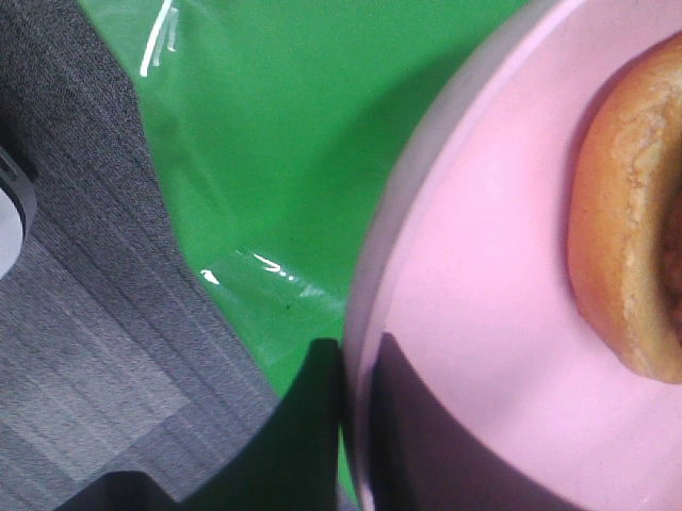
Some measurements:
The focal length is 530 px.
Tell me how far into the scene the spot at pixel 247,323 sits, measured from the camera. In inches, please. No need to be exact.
10 inches from the camera.
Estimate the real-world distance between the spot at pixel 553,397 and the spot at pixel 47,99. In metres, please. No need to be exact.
~0.71 metres
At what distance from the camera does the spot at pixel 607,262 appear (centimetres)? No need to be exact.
About 14 centimetres.
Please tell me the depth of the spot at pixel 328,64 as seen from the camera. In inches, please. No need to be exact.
Somewhere near 8 inches.
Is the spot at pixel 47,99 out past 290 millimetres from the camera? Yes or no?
yes
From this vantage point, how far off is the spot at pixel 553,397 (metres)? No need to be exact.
0.16 metres or so.
